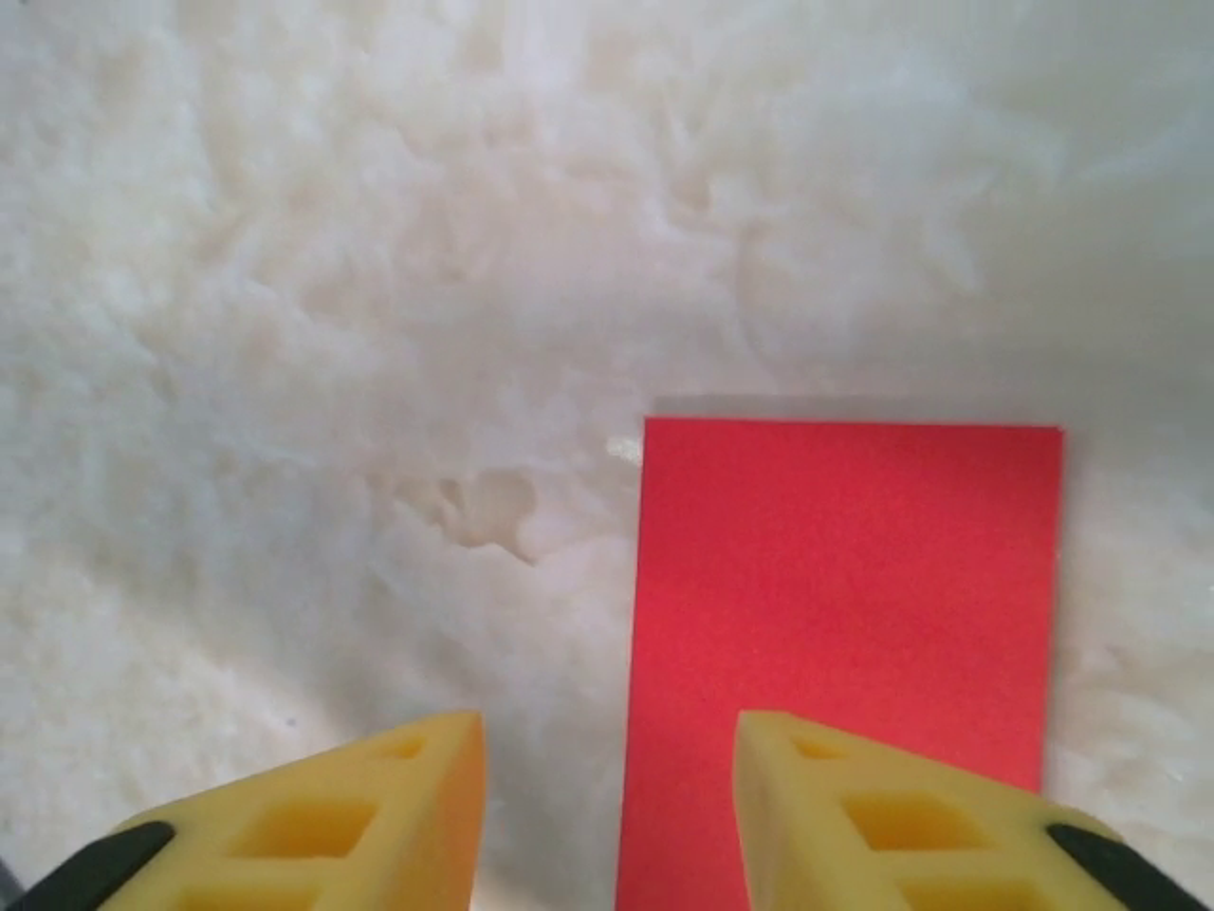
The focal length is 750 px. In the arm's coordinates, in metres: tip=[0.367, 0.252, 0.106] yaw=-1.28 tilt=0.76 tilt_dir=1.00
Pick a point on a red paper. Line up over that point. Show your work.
Red paper: at (848, 577)
Where the gripper would land: (825, 649)
Error right in the picture ≈ 0.006 m
Error up in the picture ≈ 0.017 m
Picture right, in the arm's axes = (cos(yaw), sin(yaw)) = (cos(-1.28), sin(-1.28)) = (0.287, -0.958)
Picture up, in the arm's axes = (-sin(yaw), cos(yaw)) = (0.958, 0.287)
Move = error right * picture right + error up * picture up = 0.006 * (0.287, -0.958) + 0.017 * (0.958, 0.287) = (0.018, -0.001) m
Goal = tip + move = (0.367, 0.252) + (0.018, -0.001) = (0.385, 0.251) m
Length of the move = sqrt(0.018^2 + (-0.001)^2) = 0.018 m
Lined up before the move (within 0.02 m)? 0.018 < 0.02, so yes
